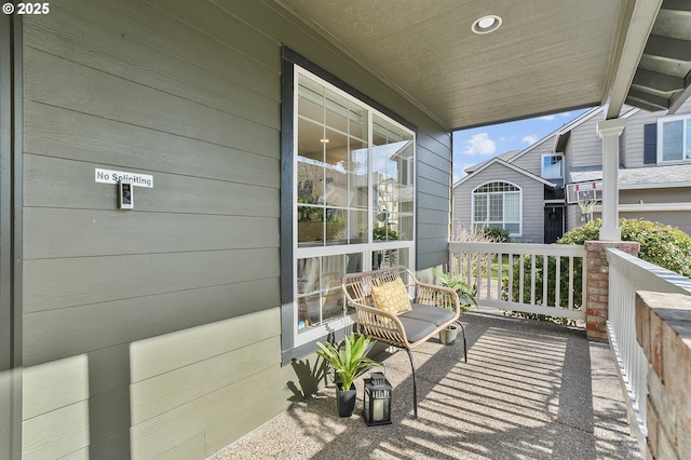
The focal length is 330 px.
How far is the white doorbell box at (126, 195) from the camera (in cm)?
150.1
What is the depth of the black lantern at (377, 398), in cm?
210.7
